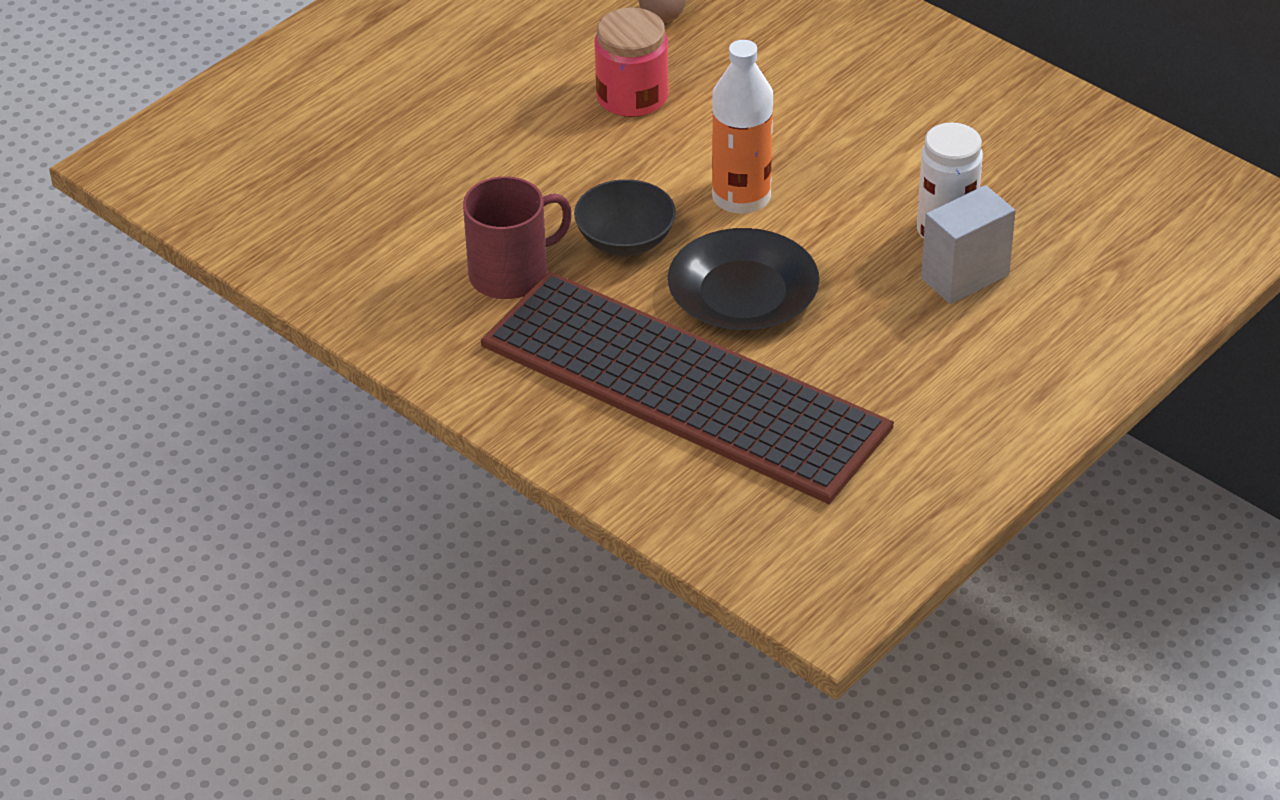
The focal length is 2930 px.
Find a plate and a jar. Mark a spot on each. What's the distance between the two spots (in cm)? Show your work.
Plate: pixel (743, 278), depth ≈ 321.0 cm
Jar: pixel (948, 167), depth ≈ 316.6 cm
Gap in the image plane ≈ 25.0 cm
Depth gap = 321.0 - 316.6 = 4.4 cm
Straight-line distance = √(gap in the image plane² + depth gap²) = √(25.0² + 4.4²) = 25.4 cm
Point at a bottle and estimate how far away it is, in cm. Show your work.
Pixel: (742, 133)
Opposite edges: (712, 127), (771, 127)
Size in the image = 771 - 712 = 59 px
Real size ≈ 6.5 cm
Distance from the camera = focal length · real size / size in the image = 2930 · 6.5 / 59 = 322.8 cm
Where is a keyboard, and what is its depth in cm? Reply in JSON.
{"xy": [689, 386], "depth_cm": 307.3}
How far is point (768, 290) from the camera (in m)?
3.196
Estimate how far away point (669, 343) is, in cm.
312.0
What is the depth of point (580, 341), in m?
3.124
